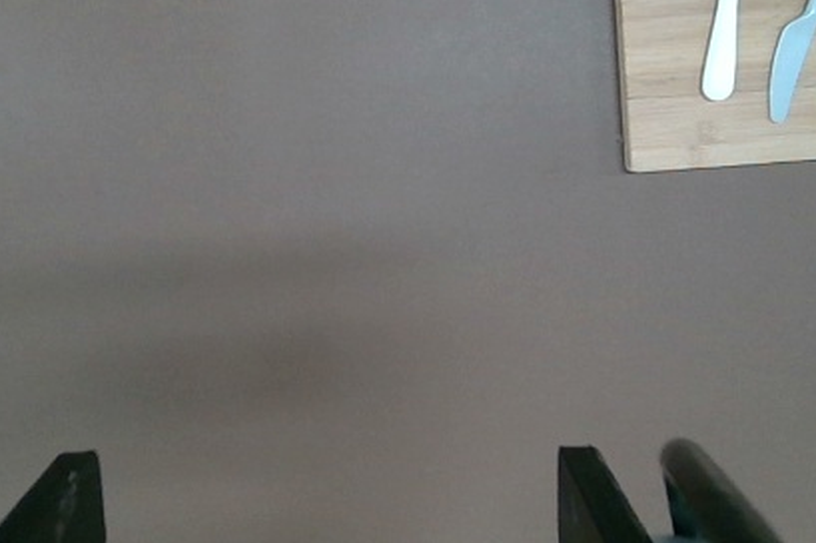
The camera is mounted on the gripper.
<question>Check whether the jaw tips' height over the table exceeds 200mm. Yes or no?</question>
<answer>yes</answer>
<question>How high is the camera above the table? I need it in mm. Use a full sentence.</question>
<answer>The lens's height over the table is 595mm.</answer>
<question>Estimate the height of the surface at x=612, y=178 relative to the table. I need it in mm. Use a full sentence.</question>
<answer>Relative to the table, the height of the surface at x=612, y=178 is 0mm.</answer>
